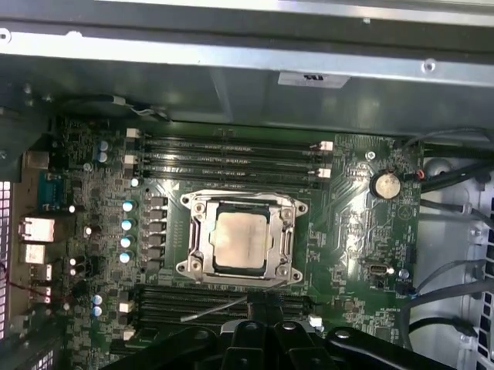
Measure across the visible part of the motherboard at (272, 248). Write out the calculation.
Real size ≈ 29.0 cm
Opposite edges: (63, 244), (415, 252)
Size in pixels = √((415 − 63)² + (252 − 244)²) = 352 px
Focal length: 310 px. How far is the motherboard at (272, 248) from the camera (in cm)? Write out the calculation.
Depth = focal length × real size / size in pixels = 310 × 29.0 / 352 = 25.5 cm
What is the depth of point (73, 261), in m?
0.241
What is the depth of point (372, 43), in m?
0.098
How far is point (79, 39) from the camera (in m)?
0.099
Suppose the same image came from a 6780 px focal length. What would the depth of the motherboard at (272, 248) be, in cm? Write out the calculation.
Depth = focal length × real size / size in pixels = 6780 × 29.0 / 352 = 558.6 cm
